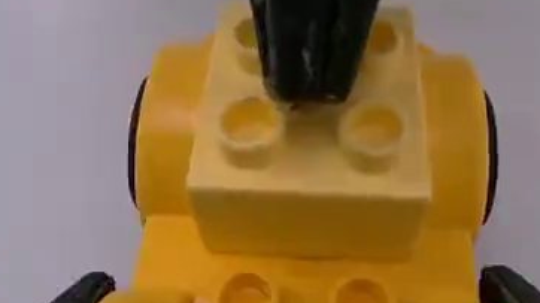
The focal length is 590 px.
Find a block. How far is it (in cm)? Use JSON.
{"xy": [327, 179], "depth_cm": 7.5}
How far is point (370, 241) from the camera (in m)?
0.08
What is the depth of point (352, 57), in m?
0.07
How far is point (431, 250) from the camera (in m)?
0.09
